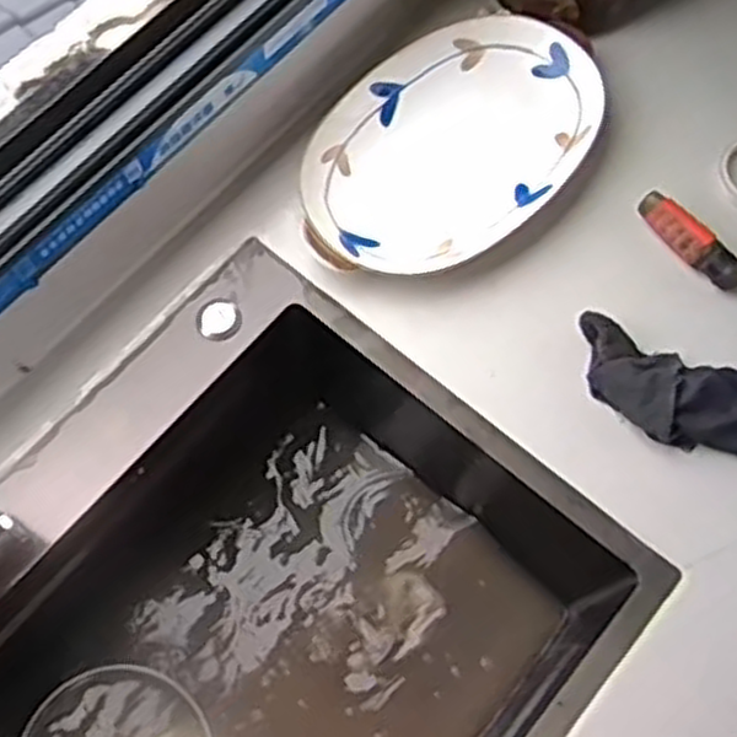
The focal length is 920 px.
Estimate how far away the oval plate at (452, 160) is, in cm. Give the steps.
Edges: (313, 248), (589, 52)
True size: about 30.3 cm
Apparent size = sqrt((589 - 313)^2 + (248 - 52)^2) = 339 px
Distance from the camera = focal length * true size / apparent size = 920 * 30.3 / 339 = 82.2 cm
